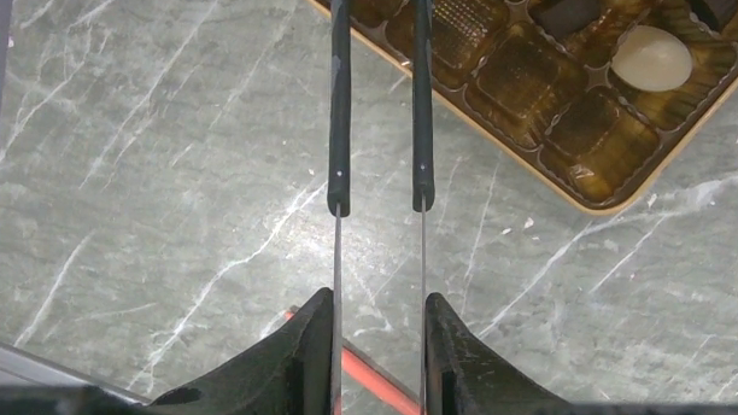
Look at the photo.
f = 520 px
Would nudging the camera leftward bring the golden-tan rectangular compartment box near <592, 132> closer to the middle of the view?
Answer: No
Holding the gripper still, which way must the chocolate near <713, 0> be shifted, right or left as the camera sees it, to end up at the gripper?
Answer: Left
